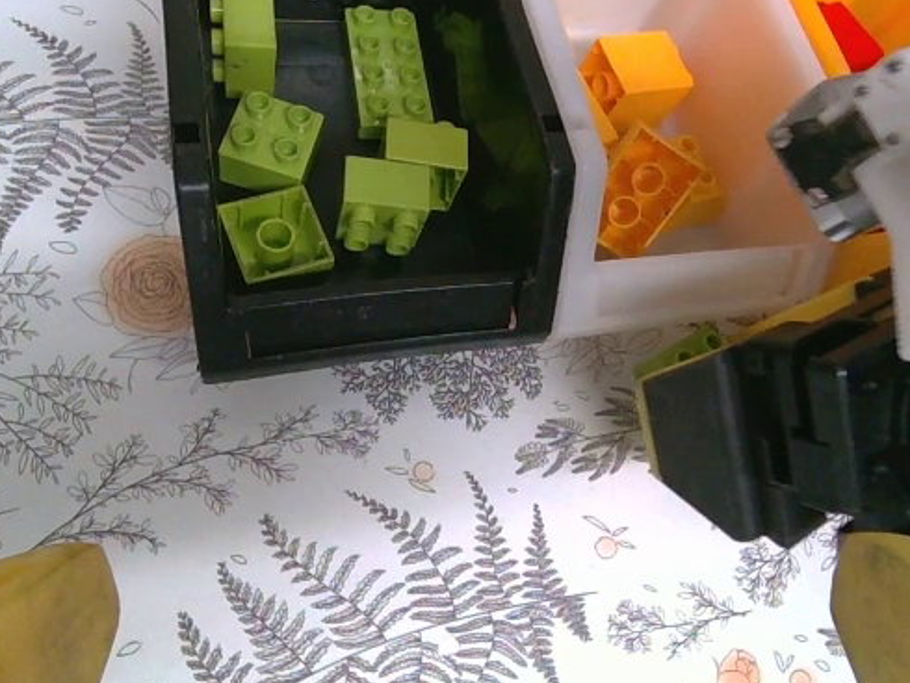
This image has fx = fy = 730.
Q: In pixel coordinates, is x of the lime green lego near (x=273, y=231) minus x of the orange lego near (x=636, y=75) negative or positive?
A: Negative.
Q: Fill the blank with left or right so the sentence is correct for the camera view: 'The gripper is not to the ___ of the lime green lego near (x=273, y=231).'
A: Left.
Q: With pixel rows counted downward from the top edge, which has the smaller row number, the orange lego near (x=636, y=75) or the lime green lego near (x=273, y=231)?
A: The orange lego.
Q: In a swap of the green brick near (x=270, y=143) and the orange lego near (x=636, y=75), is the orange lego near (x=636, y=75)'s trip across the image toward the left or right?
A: Left.
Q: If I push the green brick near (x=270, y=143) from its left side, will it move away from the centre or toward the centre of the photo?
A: Toward the centre.
